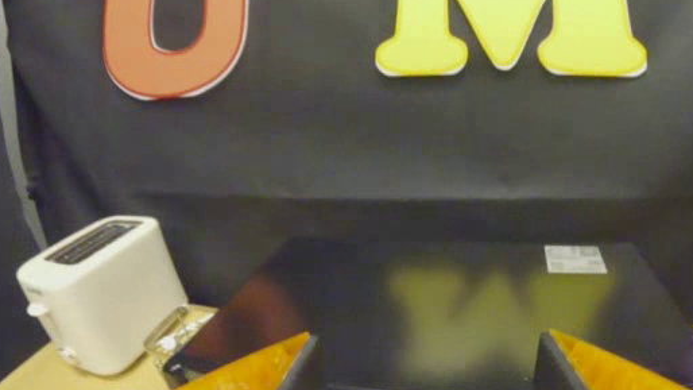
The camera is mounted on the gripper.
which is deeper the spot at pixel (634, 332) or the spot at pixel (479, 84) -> spot at pixel (479, 84)
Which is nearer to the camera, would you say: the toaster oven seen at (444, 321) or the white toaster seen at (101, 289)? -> toaster oven
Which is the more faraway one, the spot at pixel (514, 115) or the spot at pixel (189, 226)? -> spot at pixel (189, 226)
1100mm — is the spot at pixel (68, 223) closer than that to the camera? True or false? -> True.
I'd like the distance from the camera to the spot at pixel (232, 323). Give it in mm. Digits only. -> 283
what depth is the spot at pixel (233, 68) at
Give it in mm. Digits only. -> 562
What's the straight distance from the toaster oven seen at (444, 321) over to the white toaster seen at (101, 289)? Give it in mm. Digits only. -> 390
